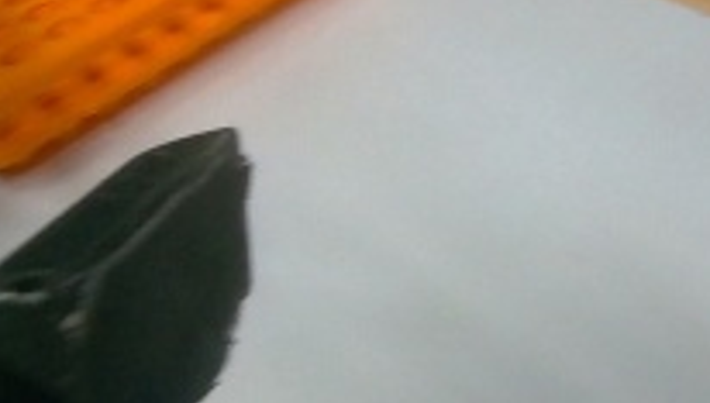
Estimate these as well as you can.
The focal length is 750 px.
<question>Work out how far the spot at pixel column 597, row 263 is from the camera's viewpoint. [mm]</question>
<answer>266</answer>
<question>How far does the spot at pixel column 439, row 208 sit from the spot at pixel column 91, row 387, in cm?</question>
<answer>24.1</answer>
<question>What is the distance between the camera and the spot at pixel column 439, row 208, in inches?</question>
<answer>11.8</answer>
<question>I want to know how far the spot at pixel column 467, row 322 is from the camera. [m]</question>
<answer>0.265</answer>
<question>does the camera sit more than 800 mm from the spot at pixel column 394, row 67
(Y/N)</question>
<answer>N.</answer>
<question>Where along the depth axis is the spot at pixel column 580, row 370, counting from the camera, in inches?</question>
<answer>9.5</answer>
